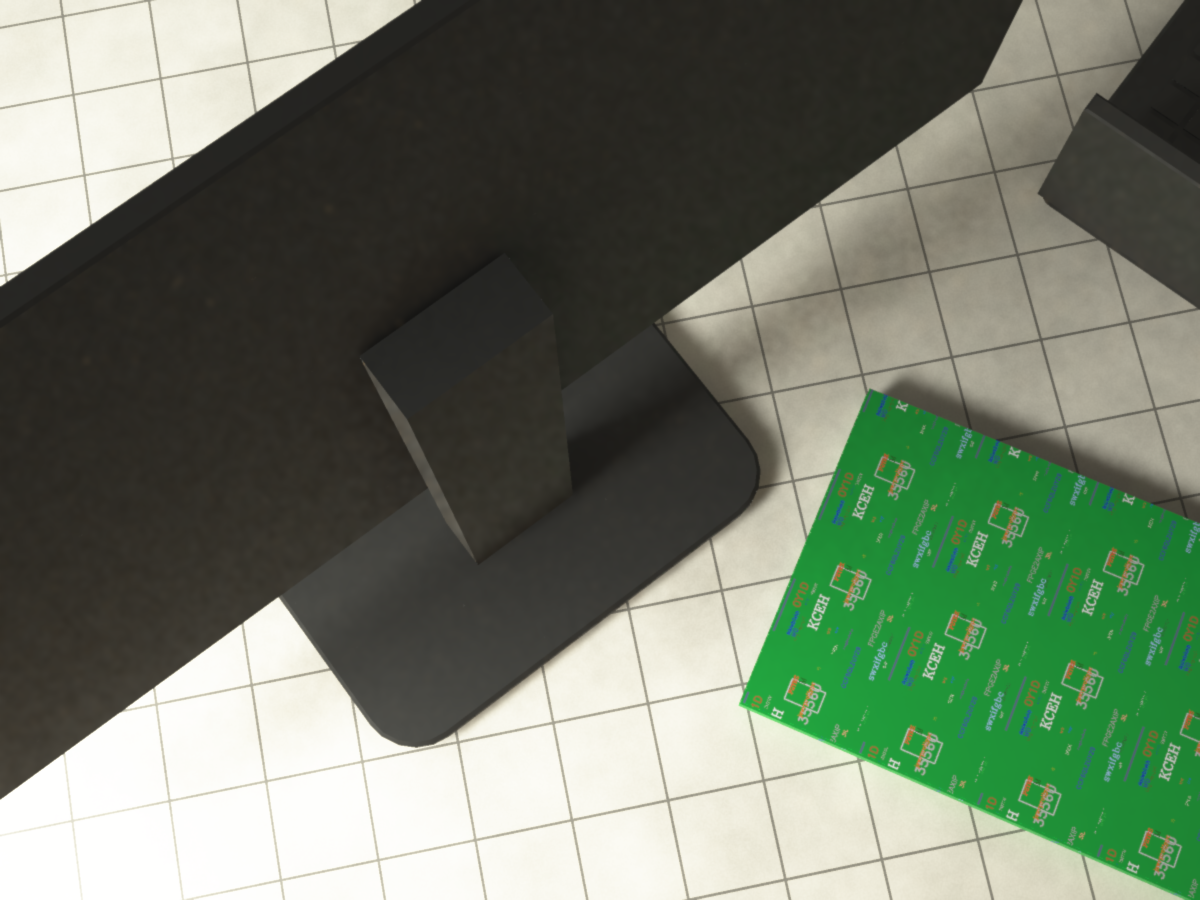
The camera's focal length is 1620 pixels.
Is the monitor at x=412, y=322 more distant from the camera than 30 cm? (yes/no)
Yes
Is the point at x=1146, y=46 more distant from the camera than 43 cm? (yes/no)
Yes
Is the point at x=28, y=170 more distant from the camera than 30 cm? (yes/no)
Yes
